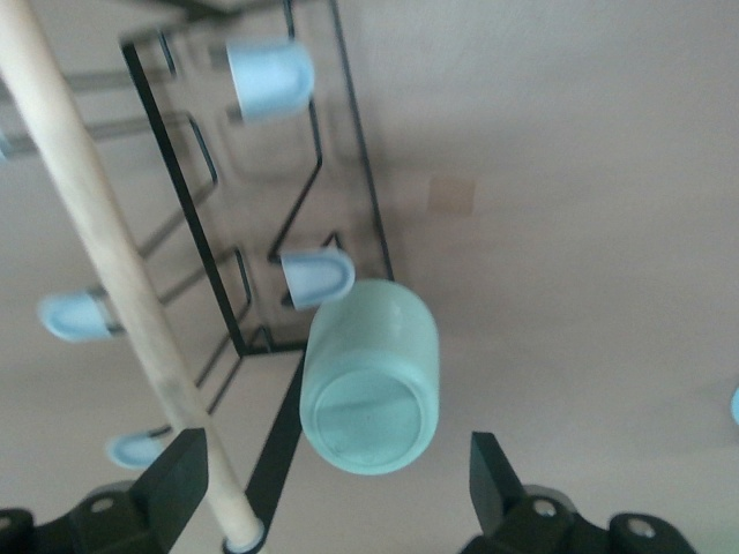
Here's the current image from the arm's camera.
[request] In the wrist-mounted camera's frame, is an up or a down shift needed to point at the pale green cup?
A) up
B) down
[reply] A
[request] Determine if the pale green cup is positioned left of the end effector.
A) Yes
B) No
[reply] B
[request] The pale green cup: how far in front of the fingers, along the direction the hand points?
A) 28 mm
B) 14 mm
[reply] A
